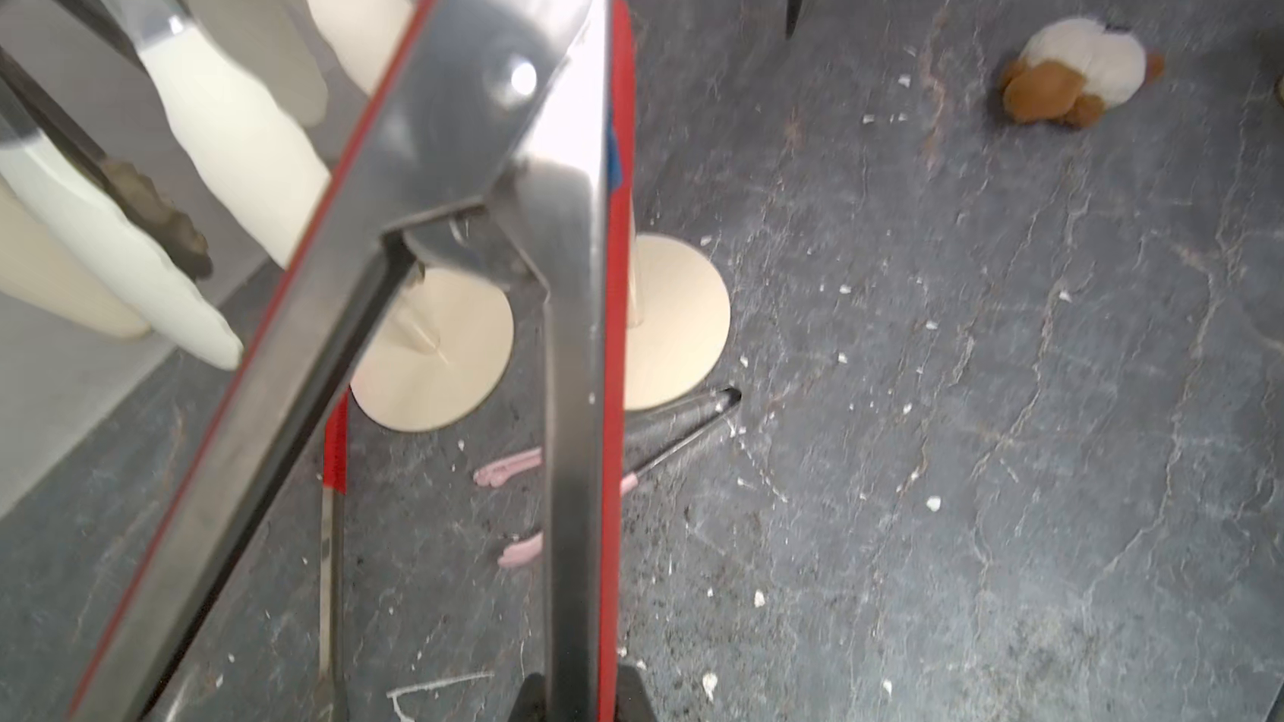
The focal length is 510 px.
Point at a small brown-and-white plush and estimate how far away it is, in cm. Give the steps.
Position in the image: (1080, 70)
Edges: (1041, 29), (1105, 111)
Span in pixels = sqrt((1105 - 1041)**2 + (111 - 29)**2) = 104 px
True span ~ 6.9 cm
Distance from the camera = focal length * true span / span in pixels = 510 * 6.9 / 104 = 33.8 cm
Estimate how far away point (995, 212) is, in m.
0.351
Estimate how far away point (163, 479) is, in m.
0.412
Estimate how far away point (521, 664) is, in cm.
30.7
